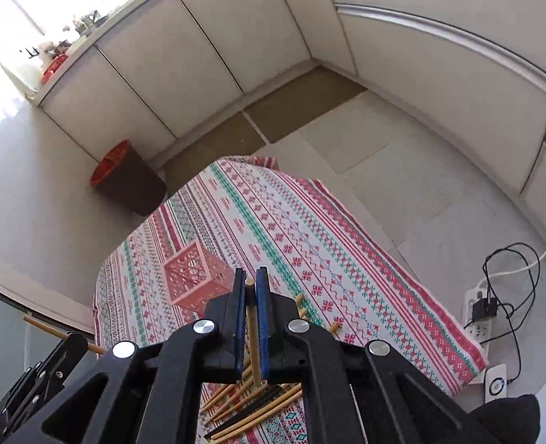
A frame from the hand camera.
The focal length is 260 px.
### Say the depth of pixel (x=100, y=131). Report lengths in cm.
Roughly 95.5 cm

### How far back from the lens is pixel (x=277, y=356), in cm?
Roughly 6.6 cm

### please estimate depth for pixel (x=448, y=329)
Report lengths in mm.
Roughly 253 mm

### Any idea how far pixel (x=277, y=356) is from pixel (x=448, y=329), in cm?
Roughly 31.1 cm

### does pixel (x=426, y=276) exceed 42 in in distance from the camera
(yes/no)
No

